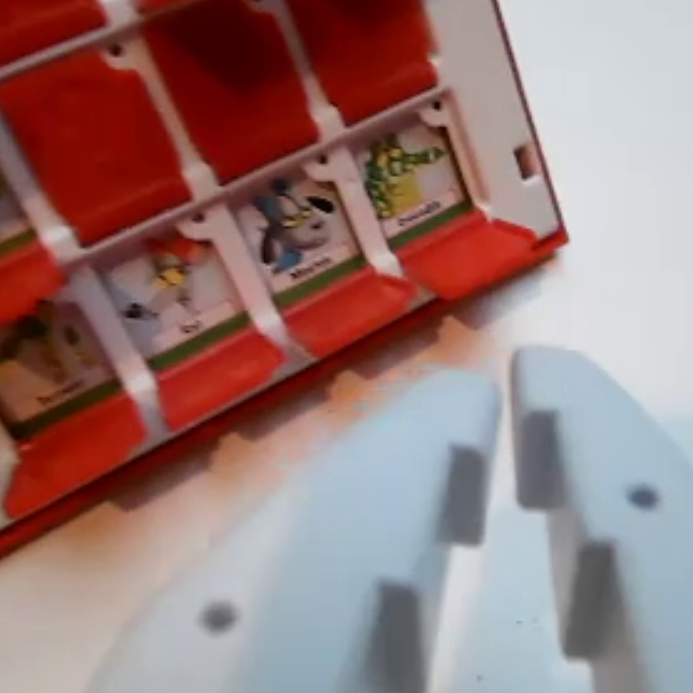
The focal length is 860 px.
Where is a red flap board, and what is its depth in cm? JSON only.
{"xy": [85, 117], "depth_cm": 17.5}
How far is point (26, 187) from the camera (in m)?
0.176
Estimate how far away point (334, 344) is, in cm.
19.2
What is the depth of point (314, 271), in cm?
21.1
